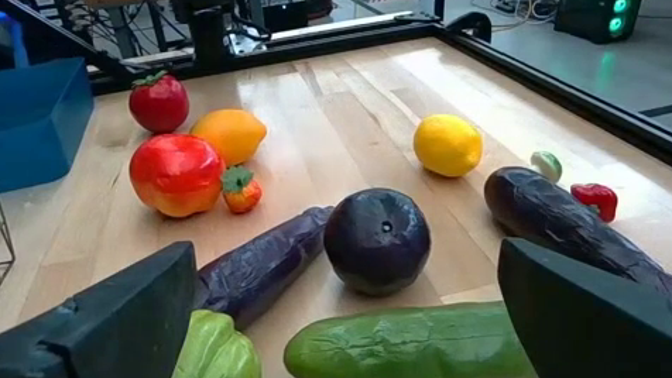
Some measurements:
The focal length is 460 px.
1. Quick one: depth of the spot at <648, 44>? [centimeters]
Approx. 218.9 centimeters.
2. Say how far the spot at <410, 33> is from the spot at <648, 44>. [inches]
Approx. 77.2 inches.
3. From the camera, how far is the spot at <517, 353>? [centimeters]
Approx. 22.7 centimeters.
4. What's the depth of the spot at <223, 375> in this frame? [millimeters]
Approx. 206 millimeters.
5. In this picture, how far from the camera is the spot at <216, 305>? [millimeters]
Approx. 266 millimeters.
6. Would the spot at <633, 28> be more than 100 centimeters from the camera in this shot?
Yep.
